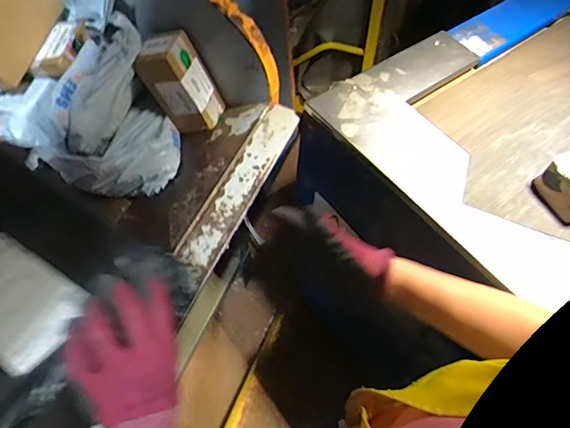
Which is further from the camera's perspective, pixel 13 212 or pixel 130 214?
pixel 130 214

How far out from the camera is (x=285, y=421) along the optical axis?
51.71 inches

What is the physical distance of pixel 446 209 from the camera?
718mm

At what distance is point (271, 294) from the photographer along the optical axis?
1.266m

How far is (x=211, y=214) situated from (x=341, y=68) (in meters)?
1.271

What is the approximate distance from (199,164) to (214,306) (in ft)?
1.883

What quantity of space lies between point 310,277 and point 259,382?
0.363m

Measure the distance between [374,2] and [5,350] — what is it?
1514 millimetres

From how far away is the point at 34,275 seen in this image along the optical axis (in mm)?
408

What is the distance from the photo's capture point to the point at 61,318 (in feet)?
1.257

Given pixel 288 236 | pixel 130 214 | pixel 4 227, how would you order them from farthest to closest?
pixel 288 236
pixel 130 214
pixel 4 227

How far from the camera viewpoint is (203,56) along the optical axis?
0.834 m

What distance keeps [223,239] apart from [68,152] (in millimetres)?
300

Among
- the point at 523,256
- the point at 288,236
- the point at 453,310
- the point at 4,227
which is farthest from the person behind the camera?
the point at 288,236

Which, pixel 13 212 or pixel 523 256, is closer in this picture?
pixel 13 212

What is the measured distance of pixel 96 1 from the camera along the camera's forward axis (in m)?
0.718

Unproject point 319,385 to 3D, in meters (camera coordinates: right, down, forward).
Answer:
(0.098, 0.488, 1.262)

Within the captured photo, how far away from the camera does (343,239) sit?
49.9 centimetres

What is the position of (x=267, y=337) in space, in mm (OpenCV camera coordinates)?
(-55, 398, 1436)

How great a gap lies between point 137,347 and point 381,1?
58.27 inches

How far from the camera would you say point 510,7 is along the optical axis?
39.72 inches

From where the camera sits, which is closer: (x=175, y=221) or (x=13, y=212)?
(x=13, y=212)

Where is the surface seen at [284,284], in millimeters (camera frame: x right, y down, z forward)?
(0, 200, 1264)
